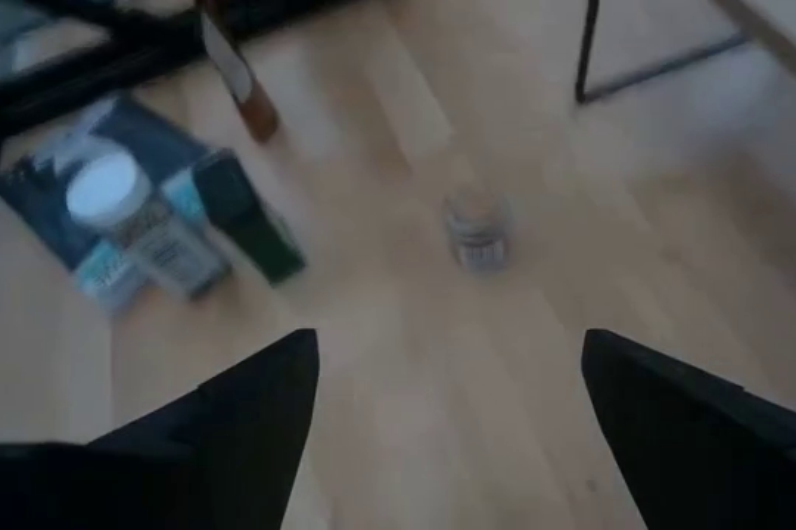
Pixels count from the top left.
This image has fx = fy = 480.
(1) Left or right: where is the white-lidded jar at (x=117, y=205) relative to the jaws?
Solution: left
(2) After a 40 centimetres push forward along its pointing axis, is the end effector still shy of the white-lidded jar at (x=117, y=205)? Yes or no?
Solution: no
